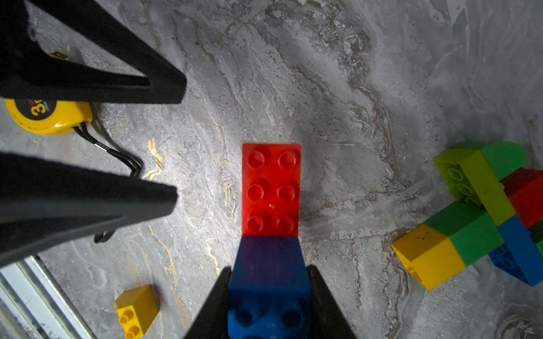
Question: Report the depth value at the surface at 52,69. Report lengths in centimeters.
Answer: 8.9

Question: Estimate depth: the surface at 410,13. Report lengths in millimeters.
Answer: 190

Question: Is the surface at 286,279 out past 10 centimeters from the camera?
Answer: Nope.

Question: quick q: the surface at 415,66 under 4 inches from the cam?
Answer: Nope.

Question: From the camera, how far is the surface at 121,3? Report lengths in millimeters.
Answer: 187

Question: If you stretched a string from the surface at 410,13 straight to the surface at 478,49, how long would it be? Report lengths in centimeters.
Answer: 7.2

